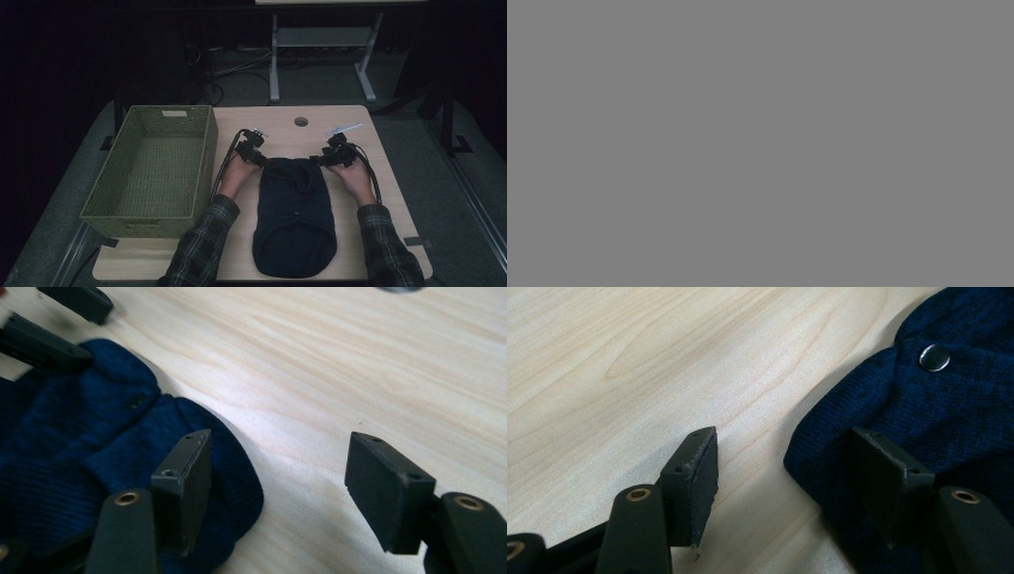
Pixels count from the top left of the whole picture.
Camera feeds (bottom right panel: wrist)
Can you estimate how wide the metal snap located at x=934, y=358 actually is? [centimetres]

Best guess: 1.0 centimetres.

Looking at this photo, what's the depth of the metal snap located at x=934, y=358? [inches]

The metal snap located at x=934, y=358 sits about 3.9 inches away.

